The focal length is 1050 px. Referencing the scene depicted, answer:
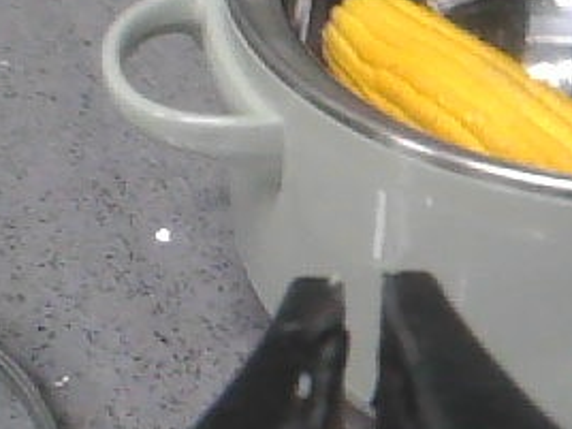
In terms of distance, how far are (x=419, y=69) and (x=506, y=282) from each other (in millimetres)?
107

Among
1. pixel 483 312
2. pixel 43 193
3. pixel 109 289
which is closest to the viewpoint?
pixel 483 312

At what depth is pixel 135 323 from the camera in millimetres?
389

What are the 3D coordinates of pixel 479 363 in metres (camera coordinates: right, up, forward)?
(0.017, -0.013, 0.093)

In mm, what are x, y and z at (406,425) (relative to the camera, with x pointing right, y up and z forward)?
(10, -17, 86)

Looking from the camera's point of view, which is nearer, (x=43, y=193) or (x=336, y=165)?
(x=336, y=165)

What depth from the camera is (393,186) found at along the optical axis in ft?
0.82

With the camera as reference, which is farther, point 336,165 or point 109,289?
point 109,289

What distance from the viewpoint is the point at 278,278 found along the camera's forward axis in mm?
314

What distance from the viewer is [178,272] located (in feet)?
1.33

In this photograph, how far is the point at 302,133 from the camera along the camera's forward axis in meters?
0.27

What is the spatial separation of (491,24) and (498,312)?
0.648 ft

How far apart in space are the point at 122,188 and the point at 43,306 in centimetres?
6.3

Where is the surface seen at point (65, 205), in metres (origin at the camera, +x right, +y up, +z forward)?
(-0.089, 0.004, 0.435)

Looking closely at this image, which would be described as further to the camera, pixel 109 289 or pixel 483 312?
pixel 109 289

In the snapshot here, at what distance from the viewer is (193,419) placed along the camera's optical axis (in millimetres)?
359

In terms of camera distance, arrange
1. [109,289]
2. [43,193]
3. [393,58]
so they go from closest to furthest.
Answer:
1. [393,58]
2. [109,289]
3. [43,193]

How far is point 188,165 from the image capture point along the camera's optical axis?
1.472 ft

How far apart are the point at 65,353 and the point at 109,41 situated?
0.434 feet

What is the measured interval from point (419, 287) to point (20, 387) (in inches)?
11.25

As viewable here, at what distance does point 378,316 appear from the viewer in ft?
0.34

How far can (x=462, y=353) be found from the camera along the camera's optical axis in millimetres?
94

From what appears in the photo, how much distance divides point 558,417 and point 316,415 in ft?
0.66
